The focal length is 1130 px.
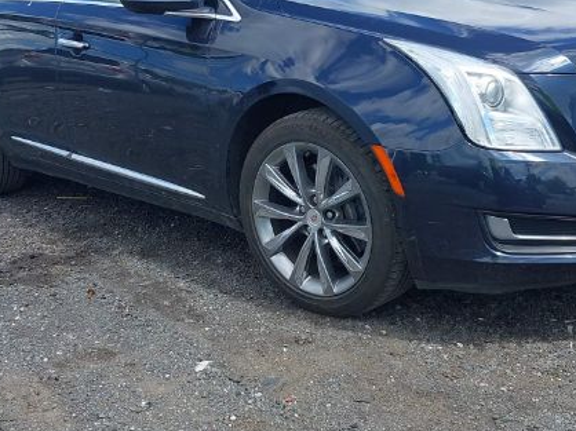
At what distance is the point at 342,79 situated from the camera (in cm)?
423

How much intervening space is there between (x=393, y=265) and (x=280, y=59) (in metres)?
0.93

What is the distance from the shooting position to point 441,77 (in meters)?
3.99

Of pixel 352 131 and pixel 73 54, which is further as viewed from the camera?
pixel 73 54

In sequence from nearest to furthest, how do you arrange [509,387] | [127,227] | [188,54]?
[509,387] < [188,54] < [127,227]

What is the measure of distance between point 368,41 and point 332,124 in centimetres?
34

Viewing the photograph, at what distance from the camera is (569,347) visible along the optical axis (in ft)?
13.7

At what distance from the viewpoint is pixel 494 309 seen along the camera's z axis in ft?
15.0

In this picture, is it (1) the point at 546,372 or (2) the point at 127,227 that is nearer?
(1) the point at 546,372

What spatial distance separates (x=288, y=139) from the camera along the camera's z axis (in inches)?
176

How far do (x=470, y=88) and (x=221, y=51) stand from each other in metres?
1.21

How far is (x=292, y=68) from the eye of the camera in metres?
4.40

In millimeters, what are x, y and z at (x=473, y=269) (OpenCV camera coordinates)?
(669, 194, 4087)

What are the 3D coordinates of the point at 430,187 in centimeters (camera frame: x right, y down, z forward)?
(51, -10, 403)

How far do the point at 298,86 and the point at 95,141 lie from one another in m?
1.54

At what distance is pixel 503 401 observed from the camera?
379cm

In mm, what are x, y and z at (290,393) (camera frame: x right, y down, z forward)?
(7, 618, 3947)

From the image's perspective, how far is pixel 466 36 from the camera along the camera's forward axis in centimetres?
408

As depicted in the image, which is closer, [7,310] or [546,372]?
[546,372]

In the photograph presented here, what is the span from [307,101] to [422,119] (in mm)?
619

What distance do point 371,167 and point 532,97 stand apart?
0.65m

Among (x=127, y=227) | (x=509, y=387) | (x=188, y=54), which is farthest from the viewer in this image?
(x=127, y=227)

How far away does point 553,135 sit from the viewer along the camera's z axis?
392 centimetres
